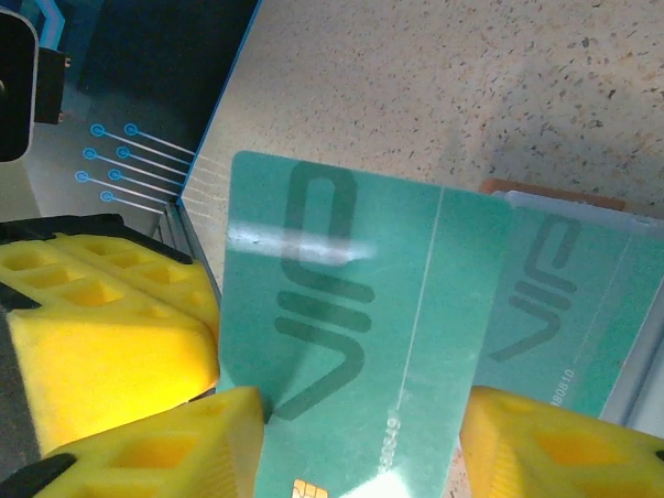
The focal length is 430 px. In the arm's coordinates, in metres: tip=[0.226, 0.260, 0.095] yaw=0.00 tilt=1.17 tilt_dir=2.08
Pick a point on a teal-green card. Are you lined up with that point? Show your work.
Teal-green card: at (363, 275)
Going straight down, the gripper lands at: (360, 408)
Offset right in the picture ≈ 0.018 m
Offset up in the picture ≈ 0.021 m
Picture right, in the arm's axes = (cos(yaw), sin(yaw)) = (cos(0.00), sin(0.00)) = (1.000, 0.000)
Picture up, in the arm's axes = (-sin(yaw), cos(yaw)) = (0.000, 1.000)
Move = offset right × picture right + offset up × picture up = 0.018 × (1.000, 0.000) + 0.021 × (0.000, 1.000) = (0.018, 0.021) m
Goal = tip + move = (0.226, 0.260) + (0.018, 0.021) = (0.244, 0.281) m
Distance to move = √(0.018² + 0.021²) = 0.028 m
Lined up (within 0.02 m)? 0.028 ≥ 0.02, so no
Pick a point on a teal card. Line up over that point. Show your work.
Teal card: at (578, 284)
Going straight down, the gripper lands at: (360, 408)
Offset right in the picture ≈ 0.023 m
Offset up in the picture ≈ 0.041 m
Picture right, in the arm's axes = (cos(yaw), sin(yaw)) = (cos(0.00), sin(0.00)) = (1.000, 0.000)
Picture up, in the arm's axes = (-sin(yaw), cos(yaw)) = (0.000, 1.000)
Move = offset right × picture right + offset up × picture up = 0.023 × (1.000, 0.000) + 0.041 × (0.000, 1.000) = (0.023, 0.041) m
Goal = tip + move = (0.226, 0.260) + (0.023, 0.041) = (0.249, 0.301) m
Distance to move = √(0.023² + 0.041²) = 0.047 m
Lined up before moving (within 0.02 m)? 0.047 ≥ 0.02, so no
